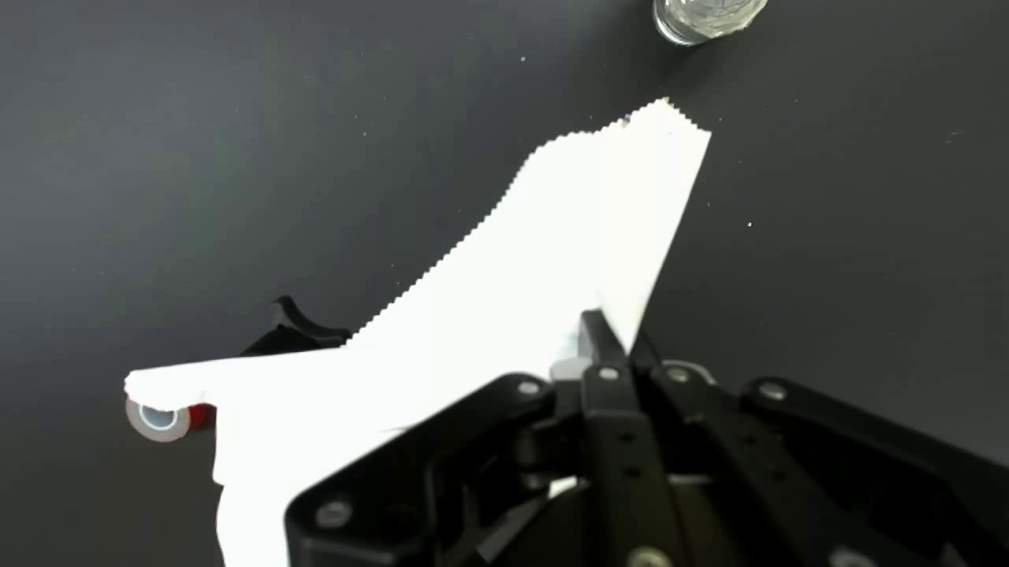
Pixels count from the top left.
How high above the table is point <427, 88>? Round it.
Roughly 0 cm
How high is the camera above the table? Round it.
Roughly 42 cm
